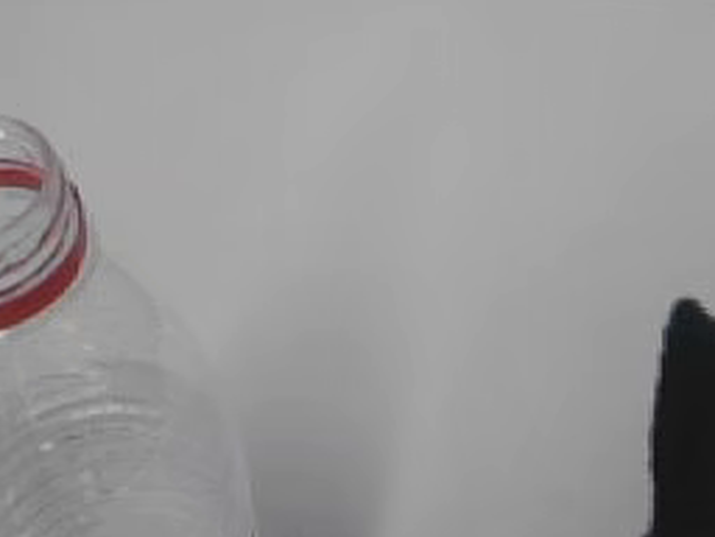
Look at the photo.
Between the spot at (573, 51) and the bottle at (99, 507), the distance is 0.356 m.
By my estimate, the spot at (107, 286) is 0.220 m from the camera.
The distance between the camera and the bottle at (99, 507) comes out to 0.234 m.
